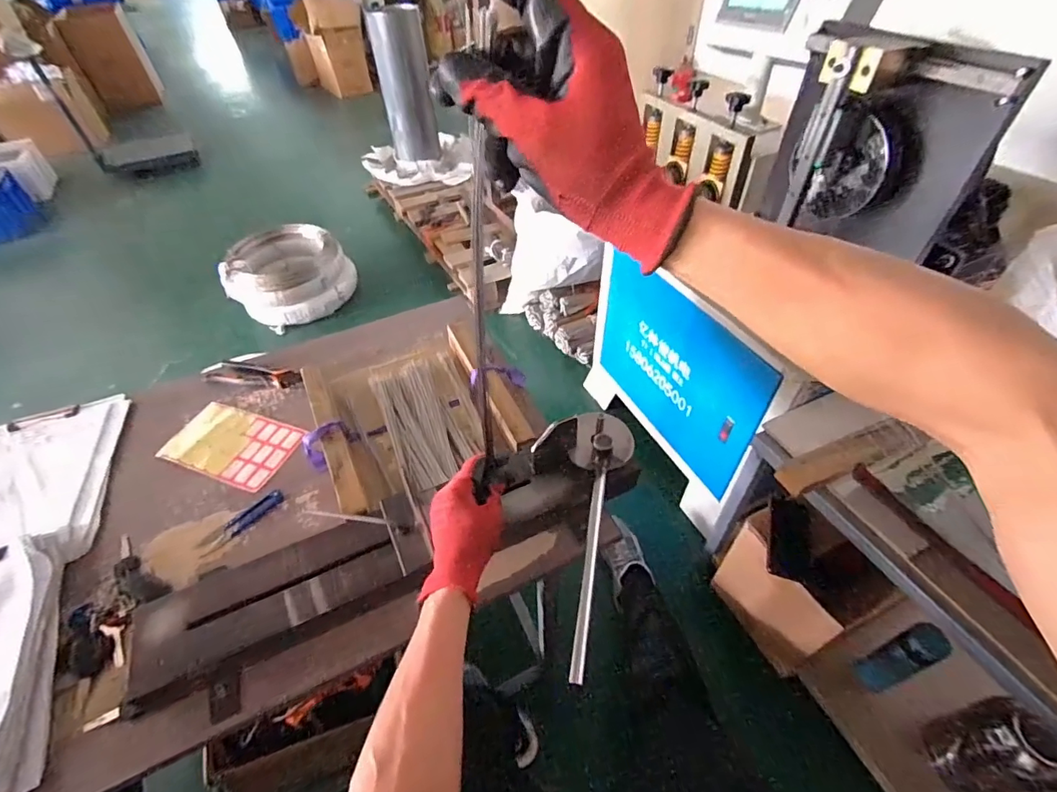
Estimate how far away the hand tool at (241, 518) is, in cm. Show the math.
Edge pixels: (205, 548), (283, 492)
Real span across the line of sight ≈ 13.3 cm
Span in the image = √((283 − 205)² + (548 − 492)²) = 96 px
Focal length ≈ 480 px
Distance from the camera = focal length × real span / span in the image = 480 × 13.3 / 96 = 66.5 cm
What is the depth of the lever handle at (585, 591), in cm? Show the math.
Edge pixels: (602, 470), (575, 686)
Real span across the line of sight ≈ 22.9 cm
Span in the image = √((602 − 575)² + (686 − 470)²) = 218 px
Distance from the camera = focal length × real span / span in the image = 480 × 22.9 / 218 = 50.4 cm
